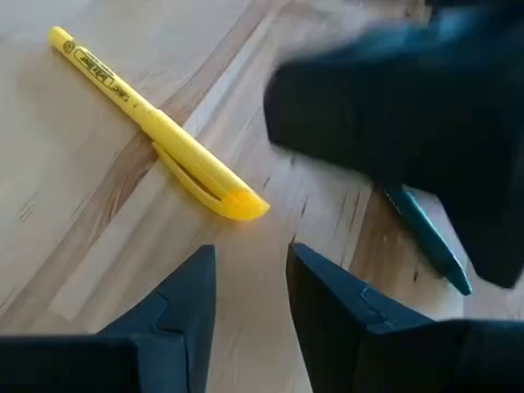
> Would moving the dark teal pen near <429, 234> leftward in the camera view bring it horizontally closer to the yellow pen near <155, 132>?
Yes.
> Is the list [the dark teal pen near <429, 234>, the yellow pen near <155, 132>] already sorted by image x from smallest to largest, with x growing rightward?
No.
